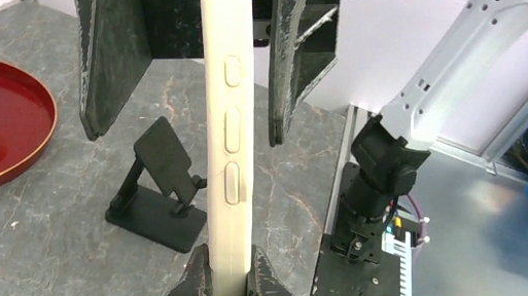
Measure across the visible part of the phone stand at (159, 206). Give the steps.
Real size ≈ 11.6 cm
Opposite edges: (147, 237), (184, 149)
Size in the image = √((184 - 147)² + (237 - 149)²) = 95 px
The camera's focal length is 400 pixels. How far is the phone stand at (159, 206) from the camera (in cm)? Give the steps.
Distance from the camera = focal length · real size / size in the image = 400 · 11.6 / 95 = 48.8 cm
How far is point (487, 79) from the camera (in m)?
0.715
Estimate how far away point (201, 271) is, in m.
0.112
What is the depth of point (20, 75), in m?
0.615
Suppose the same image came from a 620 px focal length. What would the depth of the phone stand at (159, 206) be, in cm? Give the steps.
Distance from the camera = focal length · real size / size in the image = 620 · 11.6 / 95 = 75.7 cm
